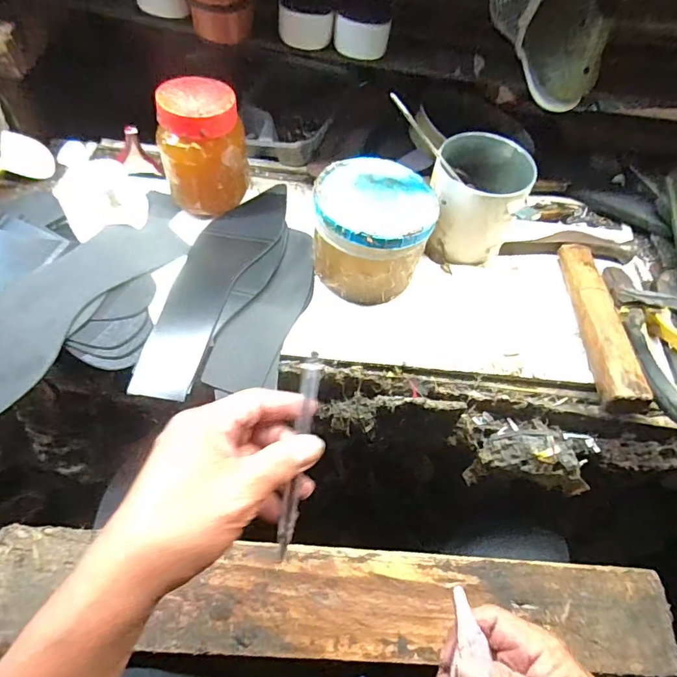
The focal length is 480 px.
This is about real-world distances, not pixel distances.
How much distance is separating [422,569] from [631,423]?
0.767ft

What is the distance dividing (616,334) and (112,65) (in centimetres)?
73.3

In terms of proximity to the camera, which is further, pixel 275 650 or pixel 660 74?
pixel 660 74

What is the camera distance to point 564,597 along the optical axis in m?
0.451

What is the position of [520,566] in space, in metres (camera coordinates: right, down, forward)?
(0.175, 0.220, 0.462)

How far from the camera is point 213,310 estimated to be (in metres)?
0.422

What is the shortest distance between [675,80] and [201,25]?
63.9 cm

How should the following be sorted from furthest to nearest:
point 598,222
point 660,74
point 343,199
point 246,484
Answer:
point 660,74
point 598,222
point 343,199
point 246,484

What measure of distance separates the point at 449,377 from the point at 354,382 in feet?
0.275

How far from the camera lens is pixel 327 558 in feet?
1.458

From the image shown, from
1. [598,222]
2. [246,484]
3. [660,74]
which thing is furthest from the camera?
[660,74]

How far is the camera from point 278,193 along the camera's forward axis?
1.693 feet

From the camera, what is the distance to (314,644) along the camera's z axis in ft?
1.353

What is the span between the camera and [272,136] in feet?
1.785

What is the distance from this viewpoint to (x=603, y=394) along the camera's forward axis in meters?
0.396

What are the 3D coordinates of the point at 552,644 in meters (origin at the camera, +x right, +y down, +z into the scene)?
(0.143, 0.204, 0.320)

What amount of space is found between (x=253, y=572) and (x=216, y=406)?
0.224 m

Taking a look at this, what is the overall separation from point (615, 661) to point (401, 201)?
45.2cm

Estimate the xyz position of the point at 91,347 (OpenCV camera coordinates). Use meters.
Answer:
(-0.205, 0.007, 0.398)

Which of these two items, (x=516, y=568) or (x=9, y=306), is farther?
(x=516, y=568)

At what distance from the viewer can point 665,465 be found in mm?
444

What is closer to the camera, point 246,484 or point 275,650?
point 246,484

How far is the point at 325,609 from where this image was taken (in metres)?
0.428
